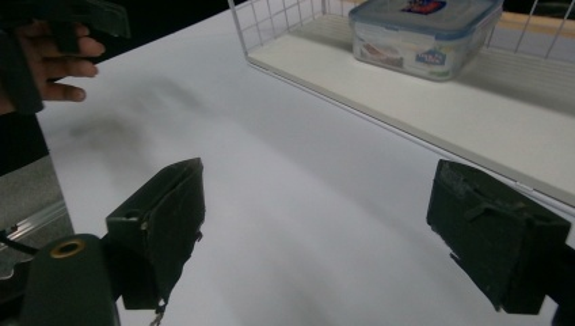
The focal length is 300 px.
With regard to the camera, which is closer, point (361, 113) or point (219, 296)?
point (219, 296)

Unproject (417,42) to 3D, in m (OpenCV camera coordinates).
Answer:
(0.116, -0.107, 0.262)

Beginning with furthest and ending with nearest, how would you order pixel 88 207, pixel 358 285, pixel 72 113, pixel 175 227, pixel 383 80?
pixel 72 113 > pixel 383 80 > pixel 88 207 > pixel 358 285 > pixel 175 227

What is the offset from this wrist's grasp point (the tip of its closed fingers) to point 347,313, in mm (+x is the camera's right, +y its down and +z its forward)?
(25, 78, 53)

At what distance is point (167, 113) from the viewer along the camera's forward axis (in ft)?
1.148

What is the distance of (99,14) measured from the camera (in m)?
0.256

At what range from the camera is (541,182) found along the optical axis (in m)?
0.188

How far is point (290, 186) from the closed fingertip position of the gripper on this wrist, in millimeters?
127

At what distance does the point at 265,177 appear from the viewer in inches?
9.86

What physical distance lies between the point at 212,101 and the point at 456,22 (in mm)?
260

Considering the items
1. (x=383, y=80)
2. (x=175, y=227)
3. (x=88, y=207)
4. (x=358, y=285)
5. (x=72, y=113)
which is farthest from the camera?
(x=72, y=113)

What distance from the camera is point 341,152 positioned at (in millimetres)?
256

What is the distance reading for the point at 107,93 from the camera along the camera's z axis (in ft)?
1.362

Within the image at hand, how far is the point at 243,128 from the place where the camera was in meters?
0.305

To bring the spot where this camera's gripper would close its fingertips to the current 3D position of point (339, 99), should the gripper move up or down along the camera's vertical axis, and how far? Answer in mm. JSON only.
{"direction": "up", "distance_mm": 70}

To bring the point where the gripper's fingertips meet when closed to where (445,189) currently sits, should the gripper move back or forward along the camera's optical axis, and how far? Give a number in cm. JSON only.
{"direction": "back", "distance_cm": 2.8}

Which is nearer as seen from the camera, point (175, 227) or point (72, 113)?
point (175, 227)

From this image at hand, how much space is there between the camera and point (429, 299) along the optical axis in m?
0.163

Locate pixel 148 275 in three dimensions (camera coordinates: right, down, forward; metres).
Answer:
(-0.029, 0.023, 0.061)

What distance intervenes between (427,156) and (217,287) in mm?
185

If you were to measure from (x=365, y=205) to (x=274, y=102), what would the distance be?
0.550ft

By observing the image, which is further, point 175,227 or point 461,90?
point 461,90

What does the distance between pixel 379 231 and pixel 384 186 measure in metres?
0.040

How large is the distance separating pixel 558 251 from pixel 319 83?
0.275m

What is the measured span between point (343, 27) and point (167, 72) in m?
0.261

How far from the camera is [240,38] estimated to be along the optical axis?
381 millimetres

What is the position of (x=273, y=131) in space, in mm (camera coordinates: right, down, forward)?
(-14, -31, 294)
